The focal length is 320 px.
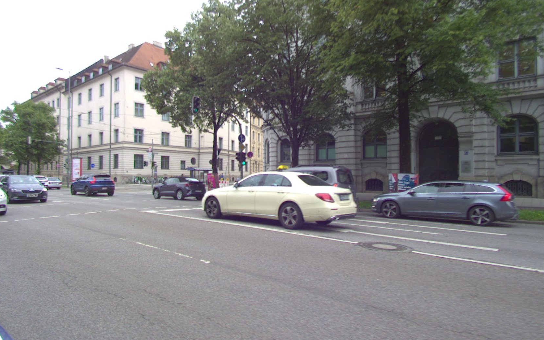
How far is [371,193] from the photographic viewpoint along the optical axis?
27.0ft

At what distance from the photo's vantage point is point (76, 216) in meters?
10.5

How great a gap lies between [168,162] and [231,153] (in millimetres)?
15455

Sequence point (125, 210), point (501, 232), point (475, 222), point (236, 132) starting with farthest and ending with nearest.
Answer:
point (236, 132) > point (125, 210) > point (475, 222) > point (501, 232)

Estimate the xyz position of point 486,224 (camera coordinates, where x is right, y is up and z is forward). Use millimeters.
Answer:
(6652, -1661, 10568)

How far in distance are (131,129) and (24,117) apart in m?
16.2

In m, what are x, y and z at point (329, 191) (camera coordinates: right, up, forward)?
(1.32, -0.49, 7.60)

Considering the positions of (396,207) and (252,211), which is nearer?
(252,211)

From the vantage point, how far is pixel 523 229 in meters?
9.55

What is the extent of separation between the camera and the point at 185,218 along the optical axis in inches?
387

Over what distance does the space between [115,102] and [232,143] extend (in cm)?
2522

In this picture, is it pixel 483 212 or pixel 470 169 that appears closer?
pixel 483 212

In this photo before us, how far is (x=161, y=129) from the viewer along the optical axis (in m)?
55.2

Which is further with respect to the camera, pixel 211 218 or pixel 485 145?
pixel 485 145

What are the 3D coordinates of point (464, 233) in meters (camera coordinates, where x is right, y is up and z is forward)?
(4.68, -1.51, 8.28)

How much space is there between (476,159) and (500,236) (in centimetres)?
1542

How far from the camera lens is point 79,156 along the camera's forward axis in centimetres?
5998

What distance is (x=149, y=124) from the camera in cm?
5325

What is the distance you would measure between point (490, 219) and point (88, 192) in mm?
22834

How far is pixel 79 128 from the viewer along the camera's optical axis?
60.4 meters

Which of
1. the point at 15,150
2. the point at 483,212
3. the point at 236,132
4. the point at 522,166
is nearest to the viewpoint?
the point at 483,212

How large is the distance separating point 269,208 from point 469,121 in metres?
18.0

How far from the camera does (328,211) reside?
751cm
